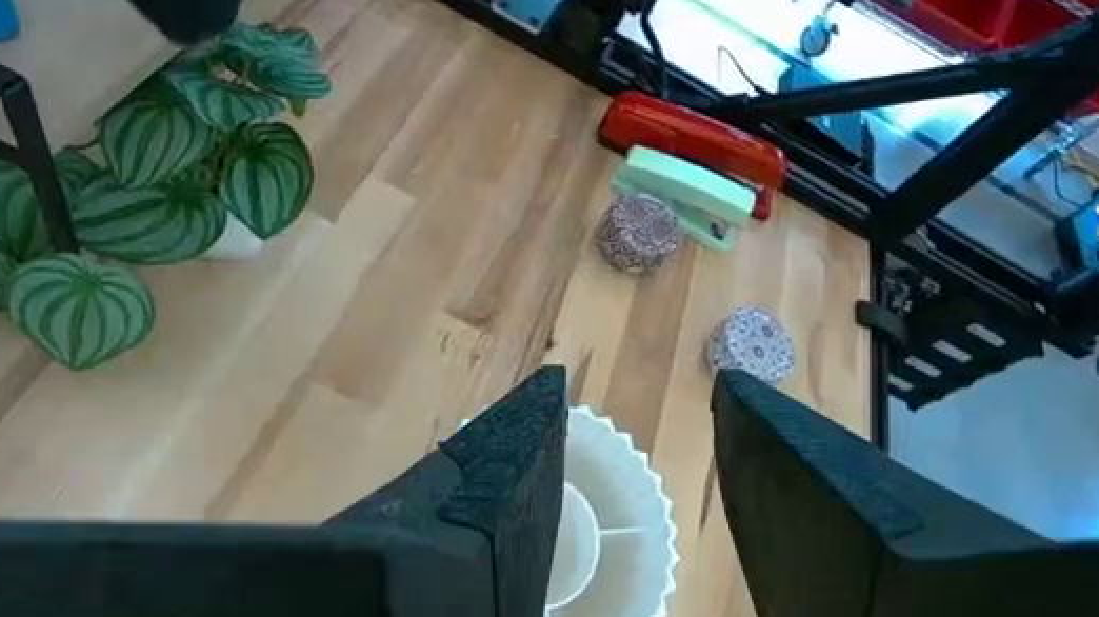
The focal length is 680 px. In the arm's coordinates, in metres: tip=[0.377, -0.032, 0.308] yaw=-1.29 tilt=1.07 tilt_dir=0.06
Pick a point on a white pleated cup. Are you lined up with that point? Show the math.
White pleated cup: pixel (607, 527)
Going straight down, the gripper lands: below the image
Gap right in the image ~ 0.084 m
Gap up in the image ~ 0.057 m
Image right, in the arm's axes = (cos(yaw), sin(yaw)) = (cos(-1.29), sin(-1.29)) = (0.277, -0.961)
Image up, in the arm's axes = (-sin(yaw), cos(yaw)) = (0.961, 0.277)
Move = gap right * image right + gap up * image up = 0.084 * (0.277, -0.961) + 0.057 * (0.961, 0.277) = (0.078, -0.065) m
Target = tip + move = (0.377, -0.032) + (0.078, -0.065) = (0.455, -0.097) m
Length of the move = sqrt(0.078**2 + (-0.065)**2) = 0.102 m
Lined up (within 0.02 m)? 0.102 >= 0.02, so no
